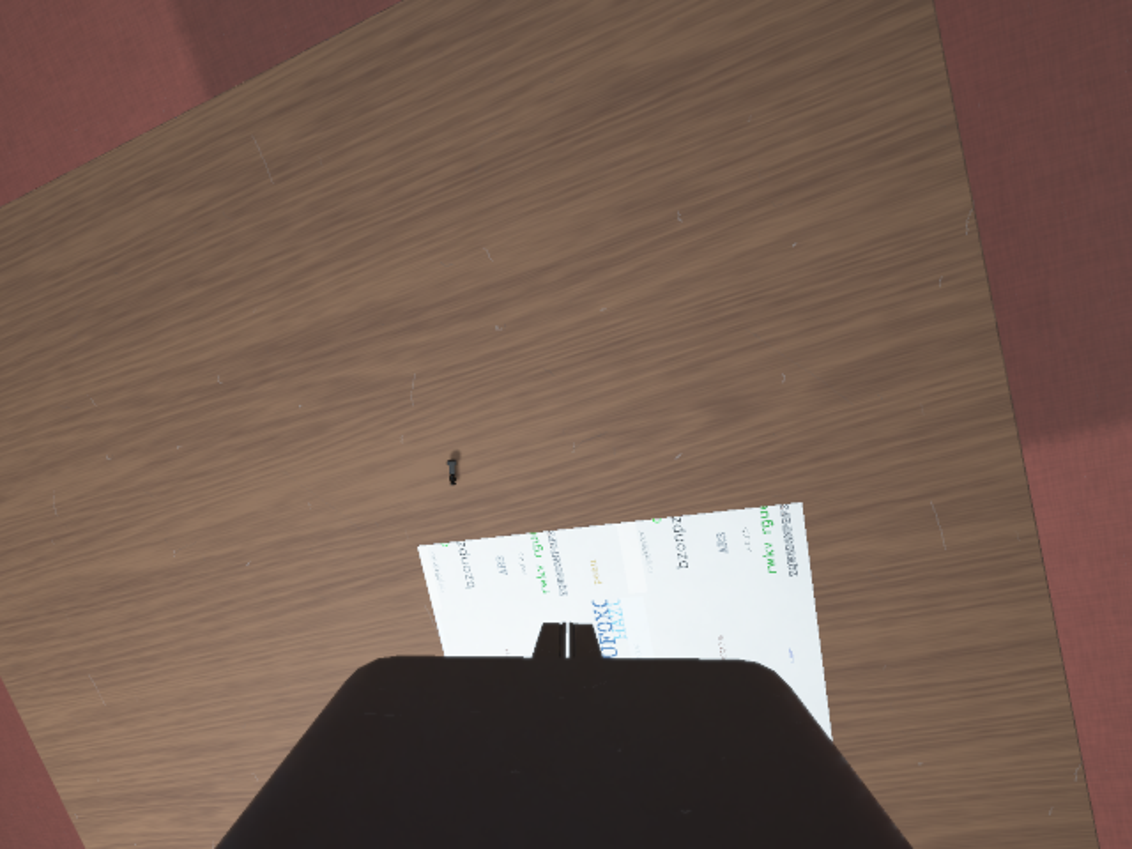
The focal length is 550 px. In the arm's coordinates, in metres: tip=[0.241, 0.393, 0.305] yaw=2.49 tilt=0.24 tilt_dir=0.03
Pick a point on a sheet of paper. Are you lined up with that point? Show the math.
Sheet of paper: at (642, 591)
Spot straight below the gripper: (630, 443)
Gap right in the image ≈ 0.013 m
Gap up in the image ≈ -0.116 m
Image right, in the arm's axes = (cos(yaw), sin(yaw)) = (cos(2.49), sin(2.49)) = (-0.795, 0.606)
Image up, in the arm's axes = (-sin(yaw), cos(yaw)) = (-0.606, -0.795)
Move = gap right × image right + gap up × image up = 0.013 × (-0.795, 0.606) + (-0.116) × (-0.606, -0.795) = (0.060, 0.100) m
Target = tip + move = (0.241, 0.393) + (0.060, 0.100) = (0.301, 0.493) m
Length of the move = √(0.060² + 0.100²) = 0.117 m
Lined up (within 0.02 m)? 0.117 ≥ 0.02, so no
